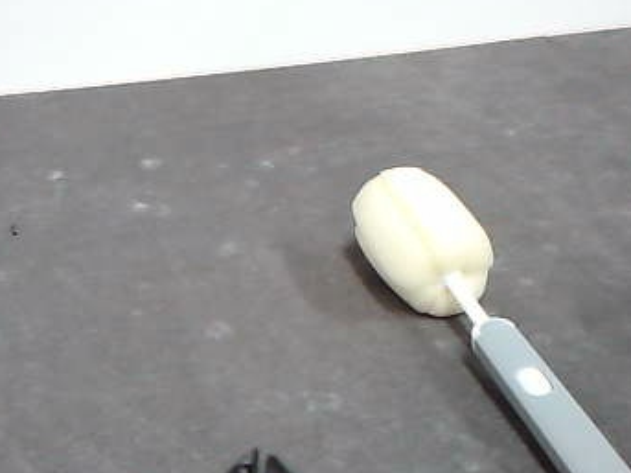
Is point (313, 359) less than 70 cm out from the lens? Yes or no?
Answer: yes
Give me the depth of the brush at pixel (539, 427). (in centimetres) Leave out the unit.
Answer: 31
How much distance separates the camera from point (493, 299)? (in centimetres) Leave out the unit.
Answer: 42
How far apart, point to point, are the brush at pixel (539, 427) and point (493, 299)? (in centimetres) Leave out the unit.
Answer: 12
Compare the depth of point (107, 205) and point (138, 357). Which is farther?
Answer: point (107, 205)
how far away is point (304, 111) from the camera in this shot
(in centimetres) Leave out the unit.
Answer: 68
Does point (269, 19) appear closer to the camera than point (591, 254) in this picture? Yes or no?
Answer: no
